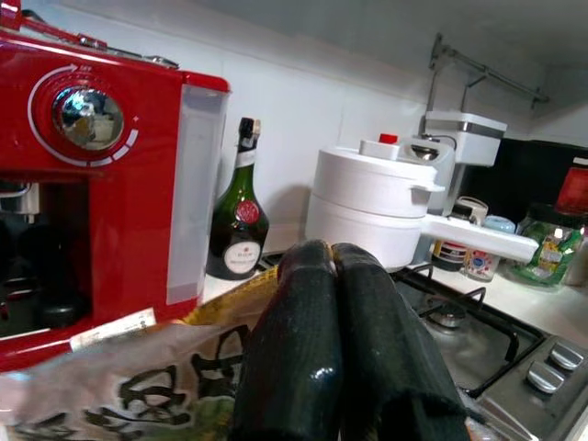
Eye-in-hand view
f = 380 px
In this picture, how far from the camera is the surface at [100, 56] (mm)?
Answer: 255 mm
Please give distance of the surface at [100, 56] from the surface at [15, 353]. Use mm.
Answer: 241 mm
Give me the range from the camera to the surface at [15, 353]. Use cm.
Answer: 29.8 cm
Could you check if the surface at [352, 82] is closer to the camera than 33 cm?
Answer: No
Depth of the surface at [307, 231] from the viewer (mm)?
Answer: 590 mm
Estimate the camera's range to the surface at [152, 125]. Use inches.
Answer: 11.4 in
